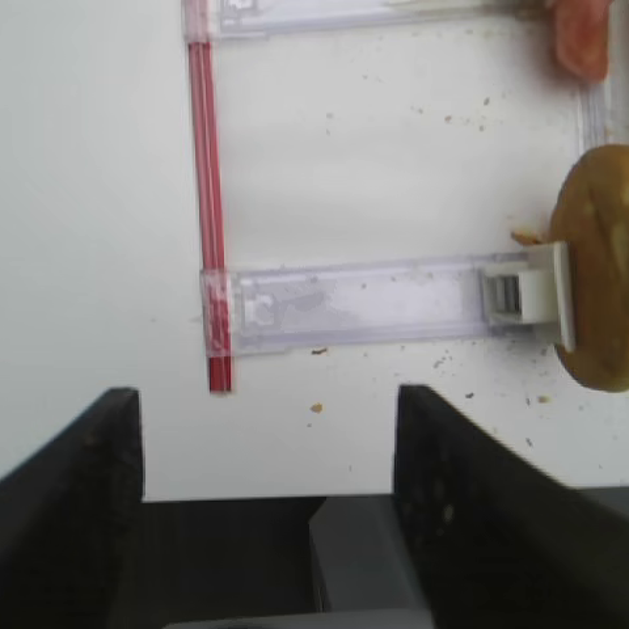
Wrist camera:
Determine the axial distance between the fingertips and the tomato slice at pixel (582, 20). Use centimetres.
15.2

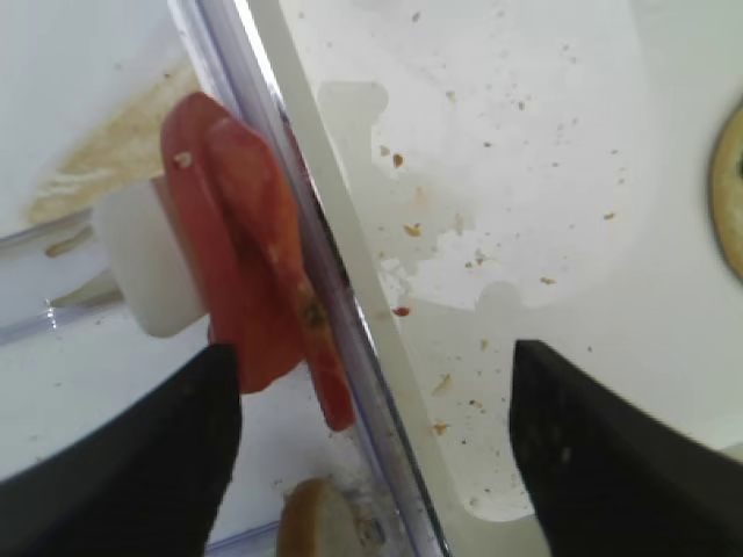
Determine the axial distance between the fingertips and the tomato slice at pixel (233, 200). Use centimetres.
3.3

